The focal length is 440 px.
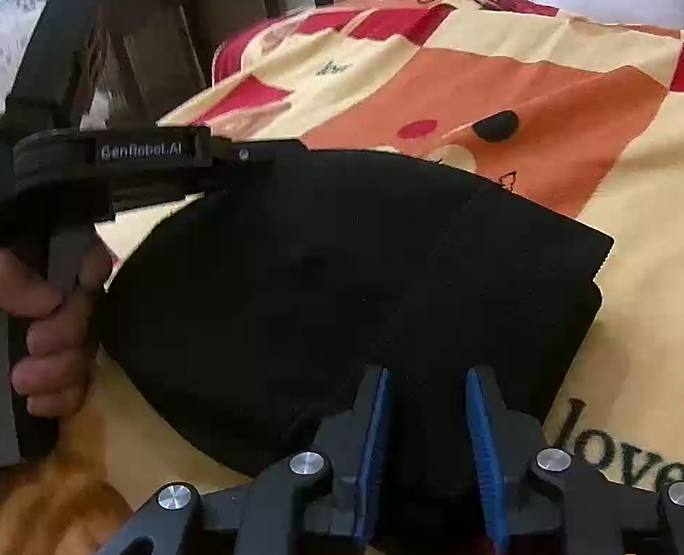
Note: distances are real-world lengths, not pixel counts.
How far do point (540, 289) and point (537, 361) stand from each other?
0.023 meters

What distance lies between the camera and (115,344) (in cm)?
18.2

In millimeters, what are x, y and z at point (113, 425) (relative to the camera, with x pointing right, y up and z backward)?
(-108, -67, -176)

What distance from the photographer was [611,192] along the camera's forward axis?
8.19 inches

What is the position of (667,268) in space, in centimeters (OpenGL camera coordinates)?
(14.8, 0.3, -16.2)

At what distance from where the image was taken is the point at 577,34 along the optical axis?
30.2 centimetres

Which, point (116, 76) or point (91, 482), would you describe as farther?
point (116, 76)

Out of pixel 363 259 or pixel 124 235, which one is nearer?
pixel 363 259

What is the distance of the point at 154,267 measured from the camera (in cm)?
19.6

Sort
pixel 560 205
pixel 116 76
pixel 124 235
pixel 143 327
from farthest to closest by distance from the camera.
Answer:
pixel 116 76 → pixel 124 235 → pixel 560 205 → pixel 143 327

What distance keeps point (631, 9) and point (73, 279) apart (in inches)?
35.42

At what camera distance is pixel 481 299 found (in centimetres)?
13.1

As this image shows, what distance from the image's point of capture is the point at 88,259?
0.174m

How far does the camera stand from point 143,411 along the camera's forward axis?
178 millimetres

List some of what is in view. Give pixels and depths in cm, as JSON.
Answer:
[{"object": "black pants", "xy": [300, 304], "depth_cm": 15.5}]

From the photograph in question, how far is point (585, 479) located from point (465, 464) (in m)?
0.045

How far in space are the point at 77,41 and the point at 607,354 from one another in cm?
25.4

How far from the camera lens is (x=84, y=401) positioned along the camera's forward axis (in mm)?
188
